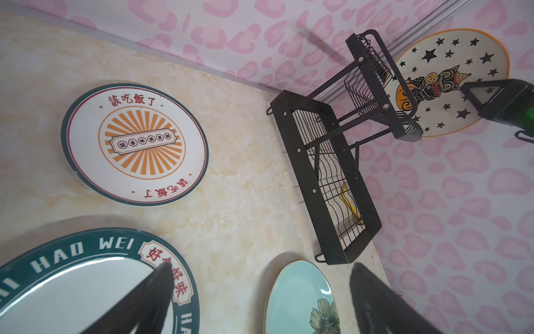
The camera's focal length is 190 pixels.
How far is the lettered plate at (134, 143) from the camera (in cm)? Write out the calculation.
True size ≈ 17.6 cm
Edges: (115, 200), (154, 89)
Size in the image = sqrt((154 - 115)^2 + (200 - 89)^2) = 118 px
Depth = focal length * true size / size in the image = 190 * 17.6 / 118 = 28.3 cm
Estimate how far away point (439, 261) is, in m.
0.583
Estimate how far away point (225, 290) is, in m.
0.283
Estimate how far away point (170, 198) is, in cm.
26.4
